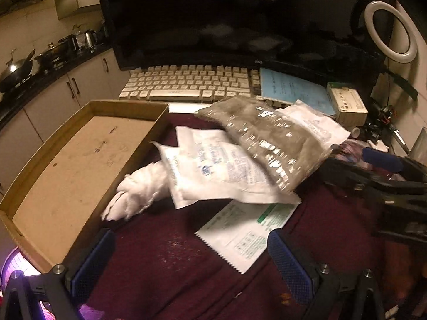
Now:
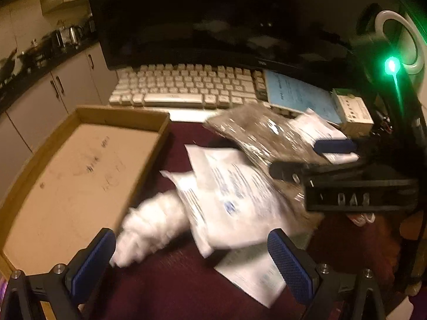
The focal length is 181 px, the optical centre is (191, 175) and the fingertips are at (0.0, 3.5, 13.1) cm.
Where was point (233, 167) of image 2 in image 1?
[216, 143]
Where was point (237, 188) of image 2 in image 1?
[215, 157]
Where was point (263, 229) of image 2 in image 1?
[235, 190]
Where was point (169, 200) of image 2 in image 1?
[156, 165]
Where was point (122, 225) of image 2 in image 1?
[117, 188]
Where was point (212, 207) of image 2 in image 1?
[189, 170]
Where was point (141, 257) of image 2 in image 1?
[129, 215]
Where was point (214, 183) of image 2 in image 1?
[195, 152]
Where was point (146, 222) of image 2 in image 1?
[136, 183]
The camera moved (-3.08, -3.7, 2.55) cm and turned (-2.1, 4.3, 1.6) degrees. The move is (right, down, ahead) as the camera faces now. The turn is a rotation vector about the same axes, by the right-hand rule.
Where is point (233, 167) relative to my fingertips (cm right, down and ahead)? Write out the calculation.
Same point in image 1: (216, 143)
Lens distortion: small
Without the rotation = (216, 143) rotated by (2.1, -4.3, -1.6) degrees = (201, 136)
Parallax in x = 201 − 233 = -32 px
Pixels from centre = 201 − 191 = 10 px
Depth = (focal length × move right − pixels from centre × move ahead) ÷ parallax = (181 × (-3.08) − 10 × 2.55) ÷ (-32) = (-557.48 − 25.5) ÷ (-32) = -582.98 ÷ (-32) = 18.2 cm
Right of the camera = (x − centre x) × depth ÷ focal length = (233 − 191) × 18.2 ÷ 181 = 4.2 cm
Down from the camera = (y − centre y) × depth ÷ focal length = (167 − 175) × 18.2 ÷ 181 = -0.8 cm
From the fingertips = (right, down, depth) − fingertips = (4.2, -0.8, 18.2) − (0.0, 3.5, 13.1) = (4.2, -4.3, 5.1) cm
If I closed now, would that point be between the fingertips? no
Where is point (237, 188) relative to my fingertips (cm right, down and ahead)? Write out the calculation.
Same point in image 1: (215, 157)
Lens distortion: small
Without the rotation = (215, 157) rotated by (2.1, -4.3, -1.6) degrees = (201, 150)
Parallax in y = 150 − 188 = -38 px
Pixels from centre = 150 − 175 = -25 px
Depth = (focal length × move down − pixels from centre × move ahead) ÷ parallax = (181 × (-3.7) − (-25) × 2.55) ÷ (-38) = (-669.7 − (-63.75)) ÷ (-38) = -605.95 ÷ (-38) = 15.9 cm
Right of the camera = (x − centre x) × depth ÷ focal length = (237 − 191) × 15.9 ÷ 181 = 4.0 cm
Down from the camera = (y − centre y) × depth ÷ focal length = (188 − 175) × 15.9 ÷ 181 = 1.1 cm
From the fingertips = (right, down, depth) − fingertips = (4.0, 1.1, 15.9) − (0.0, 3.5, 13.1) = (4.0, -2.4, 2.8) cm
If I closed now, would that point be between the fingertips? no
